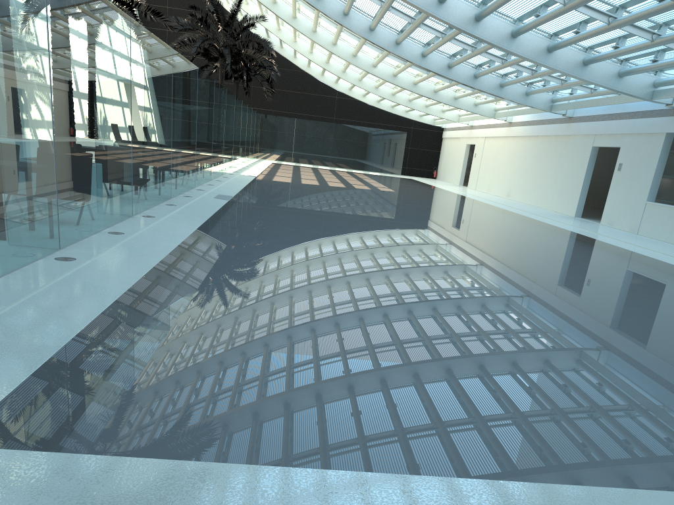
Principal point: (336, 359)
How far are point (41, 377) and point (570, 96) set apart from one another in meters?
19.7

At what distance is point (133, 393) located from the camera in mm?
3134

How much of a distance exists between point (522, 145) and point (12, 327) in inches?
969

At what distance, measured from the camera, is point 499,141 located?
89.4ft

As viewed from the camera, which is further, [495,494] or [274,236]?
[274,236]

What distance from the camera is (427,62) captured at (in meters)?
19.1

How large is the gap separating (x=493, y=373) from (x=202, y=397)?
6.82 feet

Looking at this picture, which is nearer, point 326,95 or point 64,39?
point 64,39

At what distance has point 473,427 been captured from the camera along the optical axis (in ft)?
10.6

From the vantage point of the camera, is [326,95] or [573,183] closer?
[573,183]

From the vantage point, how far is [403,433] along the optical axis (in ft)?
10.0

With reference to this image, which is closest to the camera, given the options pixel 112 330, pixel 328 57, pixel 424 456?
pixel 424 456

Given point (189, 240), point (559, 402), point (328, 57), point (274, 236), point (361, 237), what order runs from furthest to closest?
point (328, 57)
point (361, 237)
point (274, 236)
point (189, 240)
point (559, 402)

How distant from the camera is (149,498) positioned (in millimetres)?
2249

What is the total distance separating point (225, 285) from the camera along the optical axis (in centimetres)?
557

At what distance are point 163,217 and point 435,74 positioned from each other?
16.1m

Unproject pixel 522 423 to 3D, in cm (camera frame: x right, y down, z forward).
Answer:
(108, 38, 334)

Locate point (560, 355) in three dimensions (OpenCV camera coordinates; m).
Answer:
(1.82, -0.03, 4.67)

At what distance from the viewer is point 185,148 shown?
40.4 feet

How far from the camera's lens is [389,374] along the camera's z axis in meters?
3.84

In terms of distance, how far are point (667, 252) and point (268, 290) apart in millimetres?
10413

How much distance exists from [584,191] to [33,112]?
1802cm

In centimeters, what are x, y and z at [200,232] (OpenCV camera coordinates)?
(-197, -183, 828)
